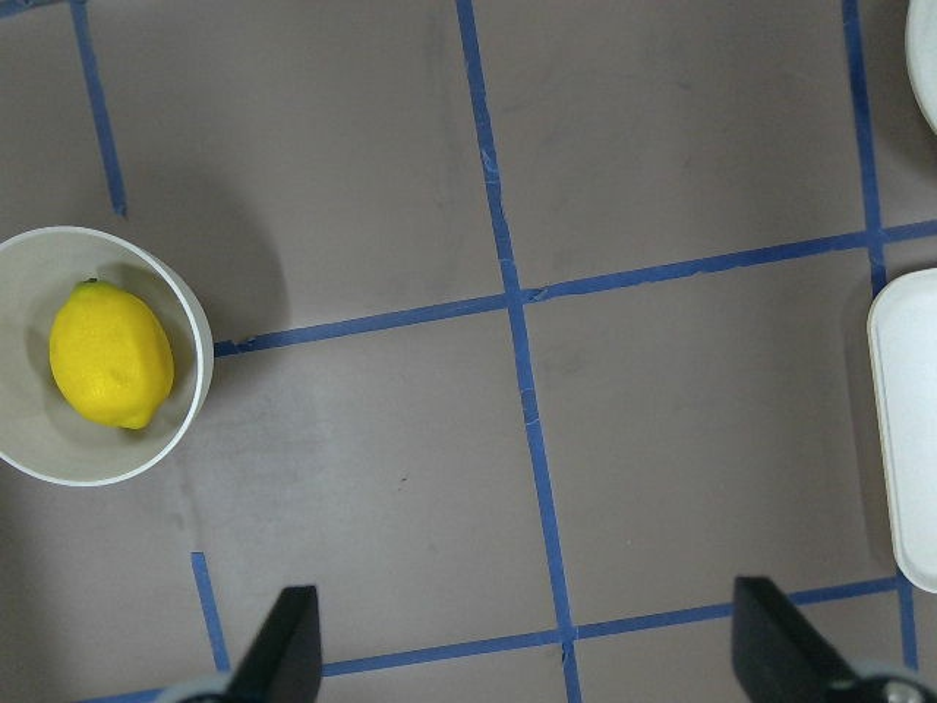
Prompt: After going 20 in forward, am I still short of the bowl located at 50,443? Return a boolean.
Response: False

Prompt: How far to the side of the end effector does the bowl located at 50,443 lie? Report lengths in inches.
Response: 10.7 left

